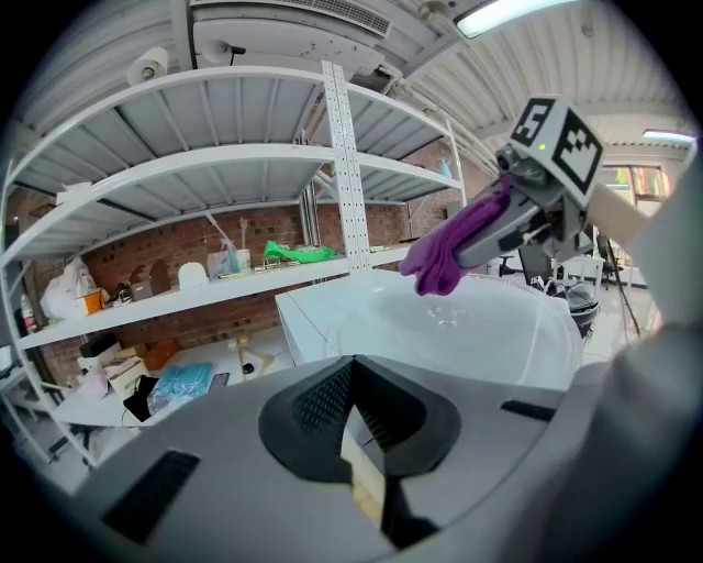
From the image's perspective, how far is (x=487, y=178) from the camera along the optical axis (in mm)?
3048

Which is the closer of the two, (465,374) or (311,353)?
(465,374)

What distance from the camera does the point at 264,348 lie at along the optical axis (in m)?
0.808

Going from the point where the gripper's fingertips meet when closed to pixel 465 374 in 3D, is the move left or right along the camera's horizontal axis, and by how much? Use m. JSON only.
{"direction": "right", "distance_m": 0.084}

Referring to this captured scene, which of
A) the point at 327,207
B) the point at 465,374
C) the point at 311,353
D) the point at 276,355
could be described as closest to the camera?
the point at 465,374

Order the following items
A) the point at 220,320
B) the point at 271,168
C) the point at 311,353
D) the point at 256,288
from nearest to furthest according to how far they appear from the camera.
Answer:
1. the point at 311,353
2. the point at 256,288
3. the point at 271,168
4. the point at 220,320

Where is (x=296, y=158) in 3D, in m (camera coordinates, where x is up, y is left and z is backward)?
(0.402, 0.190, -0.478)

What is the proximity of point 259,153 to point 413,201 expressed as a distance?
157.7 cm

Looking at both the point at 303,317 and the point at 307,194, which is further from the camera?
the point at 307,194

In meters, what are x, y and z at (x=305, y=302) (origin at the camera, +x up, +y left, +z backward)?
(-0.047, 0.084, -0.294)

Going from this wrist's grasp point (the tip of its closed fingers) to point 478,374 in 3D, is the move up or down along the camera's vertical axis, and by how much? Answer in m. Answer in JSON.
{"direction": "down", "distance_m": 0.026}

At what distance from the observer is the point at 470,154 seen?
7.341ft

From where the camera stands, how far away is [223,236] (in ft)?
2.938

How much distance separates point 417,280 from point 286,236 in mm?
1096

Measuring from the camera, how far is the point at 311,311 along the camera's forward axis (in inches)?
9.92

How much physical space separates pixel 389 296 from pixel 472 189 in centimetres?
363.6

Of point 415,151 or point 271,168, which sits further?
point 415,151

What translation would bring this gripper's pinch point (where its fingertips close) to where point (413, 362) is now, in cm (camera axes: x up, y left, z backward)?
(-1.9, -4.4, -1.7)

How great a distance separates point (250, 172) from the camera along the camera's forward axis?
0.552m

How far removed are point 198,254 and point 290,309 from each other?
41.51 inches

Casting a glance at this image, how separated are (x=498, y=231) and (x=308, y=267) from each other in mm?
507

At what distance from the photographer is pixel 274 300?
1112mm

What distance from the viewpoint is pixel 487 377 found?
0.100 m

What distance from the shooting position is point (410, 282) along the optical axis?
335 millimetres

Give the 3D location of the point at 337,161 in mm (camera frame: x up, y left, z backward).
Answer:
(431, 53, -541)

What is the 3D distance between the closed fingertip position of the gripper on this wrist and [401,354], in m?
0.047

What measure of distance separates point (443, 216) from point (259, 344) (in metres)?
2.463
